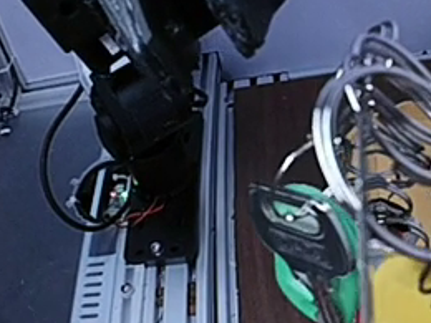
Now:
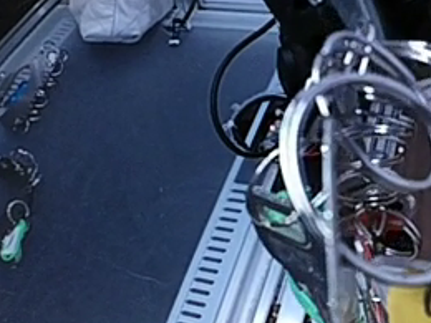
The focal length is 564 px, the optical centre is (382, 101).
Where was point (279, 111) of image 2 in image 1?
[118, 173]
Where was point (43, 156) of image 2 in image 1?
out of view
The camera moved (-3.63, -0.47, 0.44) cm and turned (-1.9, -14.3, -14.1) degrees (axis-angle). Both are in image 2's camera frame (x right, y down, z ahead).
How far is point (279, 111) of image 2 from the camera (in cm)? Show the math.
In image 1: (118, 173)
Lens distortion: too large to triangulate
Depth ≈ 59.7 cm
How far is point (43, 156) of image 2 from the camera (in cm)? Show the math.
In image 1: out of view, so can't triangulate
Depth ≈ 54.2 cm
